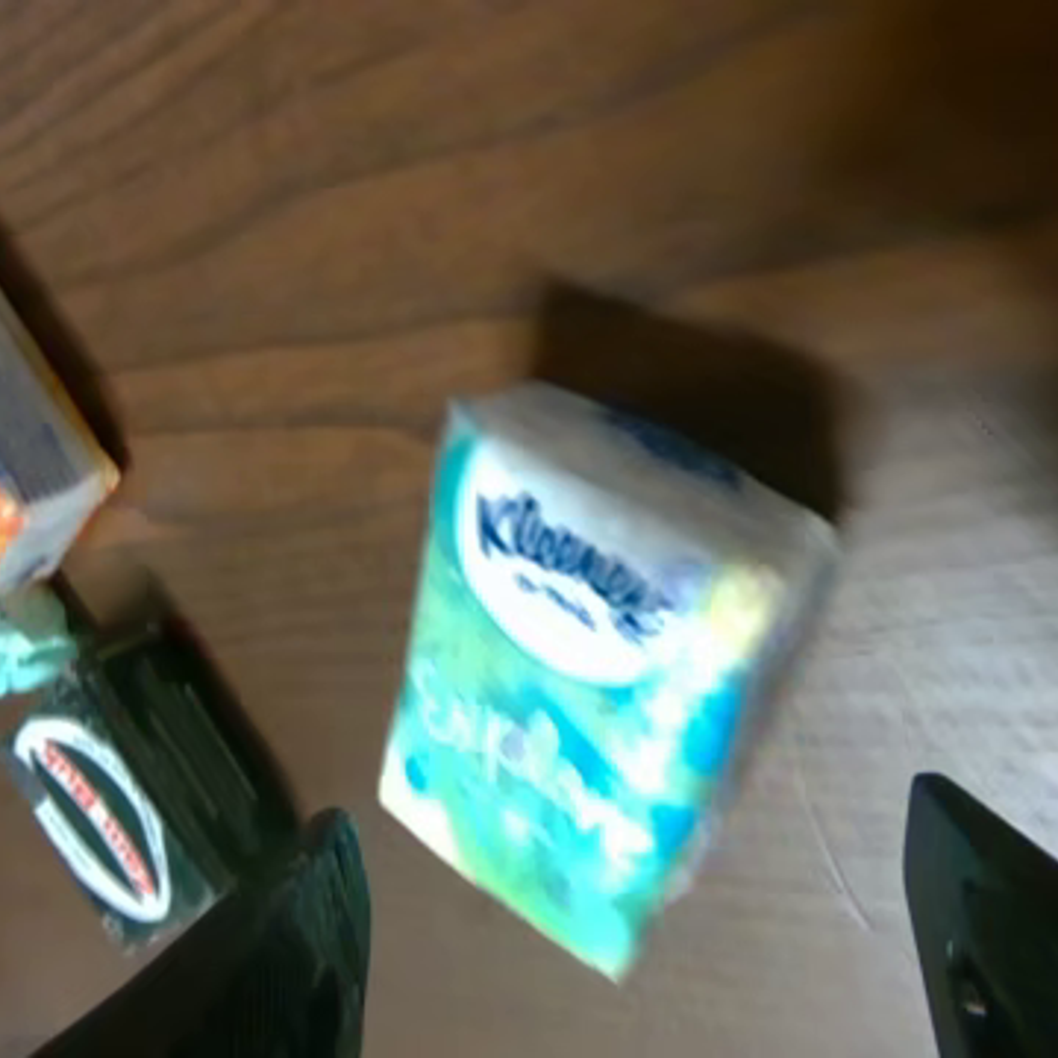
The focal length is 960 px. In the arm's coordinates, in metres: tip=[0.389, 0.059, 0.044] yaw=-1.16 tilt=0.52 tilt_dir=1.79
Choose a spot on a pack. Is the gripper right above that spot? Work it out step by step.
Pack: pixel (603, 706)
Going straight down, the gripper lands at: (715, 748)
Error right in the image ≈ -0.014 m
Error up in the image ≈ 0.004 m
Image right, in the arm's axes = (cos(yaw), sin(yaw)) = (cos(-1.16), sin(-1.16)) = (0.399, -0.917)
Image up, in the arm's axes = (-sin(yaw), cos(yaw)) = (0.917, 0.399)
Move = error right × image right + error up × image up = -0.014 × (0.399, -0.917) + 0.004 × (0.917, 0.399) = (-0.002, 0.014) m
New position = tip + move = (0.389, 0.059) + (-0.002, 0.014) = (0.387, 0.073) m
Distance to move = √((-0.002)² + 0.014²) = 0.014 m
Lined up (within 0.02 m)? 0.014 < 0.02, so yes
